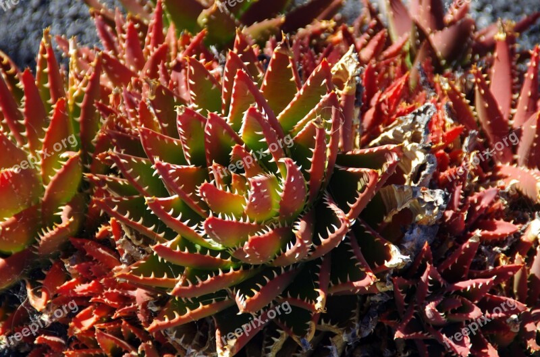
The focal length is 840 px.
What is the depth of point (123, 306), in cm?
75.4
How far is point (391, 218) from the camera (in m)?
0.72
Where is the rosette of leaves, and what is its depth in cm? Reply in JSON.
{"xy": [241, 187], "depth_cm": 69.1}
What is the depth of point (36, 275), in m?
0.79
